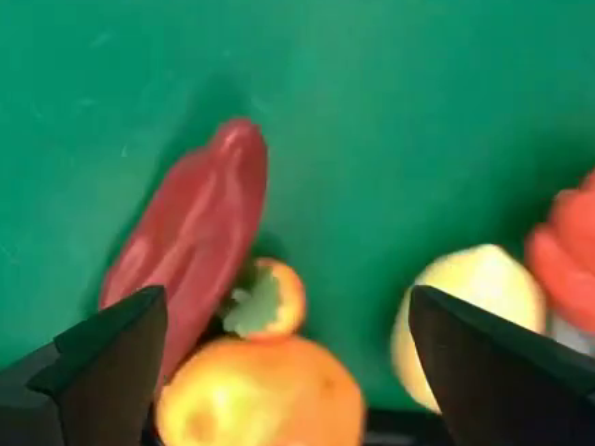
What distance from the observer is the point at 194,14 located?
14.6cm

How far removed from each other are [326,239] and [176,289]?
79mm

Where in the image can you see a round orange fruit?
(258, 408)

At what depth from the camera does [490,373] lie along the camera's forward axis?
0.259 feet

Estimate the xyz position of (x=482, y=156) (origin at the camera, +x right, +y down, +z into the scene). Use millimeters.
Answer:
(83, -30, 209)

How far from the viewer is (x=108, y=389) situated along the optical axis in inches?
2.75

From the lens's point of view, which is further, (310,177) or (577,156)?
(577,156)

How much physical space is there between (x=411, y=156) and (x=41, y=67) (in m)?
0.147

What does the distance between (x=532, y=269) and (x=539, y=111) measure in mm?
71

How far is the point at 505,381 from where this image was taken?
2.96 inches

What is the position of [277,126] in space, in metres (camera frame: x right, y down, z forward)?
(-0.008, -0.038, 0.173)

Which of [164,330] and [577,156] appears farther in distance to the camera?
[577,156]

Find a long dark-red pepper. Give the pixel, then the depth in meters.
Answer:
[190,235], 0.145 meters

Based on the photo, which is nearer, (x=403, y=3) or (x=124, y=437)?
(x=124, y=437)

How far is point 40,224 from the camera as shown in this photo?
16.0 centimetres

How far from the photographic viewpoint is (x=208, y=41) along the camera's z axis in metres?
0.151

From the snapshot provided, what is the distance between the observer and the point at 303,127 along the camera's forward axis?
0.578ft

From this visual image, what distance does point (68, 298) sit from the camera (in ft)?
0.585

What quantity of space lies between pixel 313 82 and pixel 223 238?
69 millimetres
